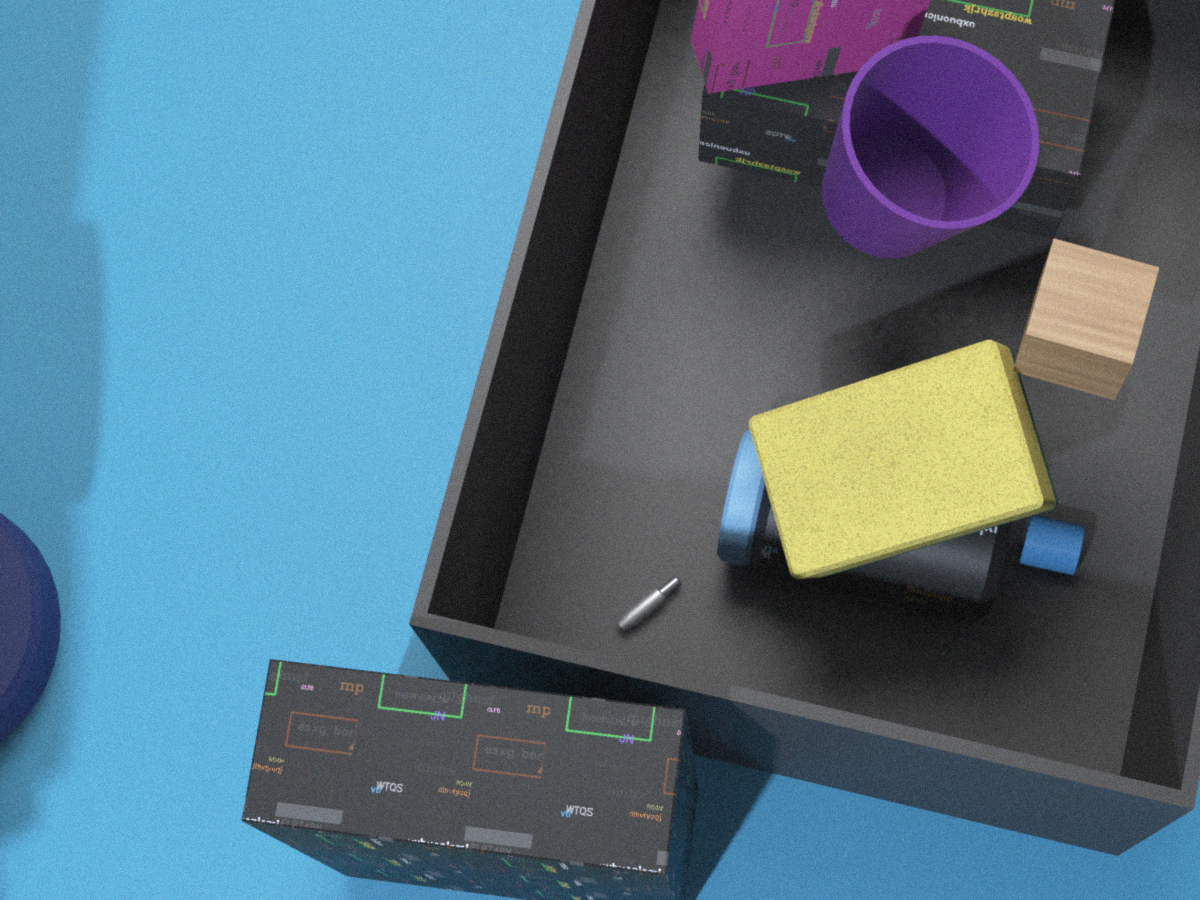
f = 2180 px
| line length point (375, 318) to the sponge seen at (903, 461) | 0.29m |
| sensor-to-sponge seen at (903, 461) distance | 0.89m |
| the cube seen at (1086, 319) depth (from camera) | 0.86m |
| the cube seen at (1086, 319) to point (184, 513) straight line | 0.43m |
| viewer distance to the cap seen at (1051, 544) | 0.97m |
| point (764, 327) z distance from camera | 1.03m |
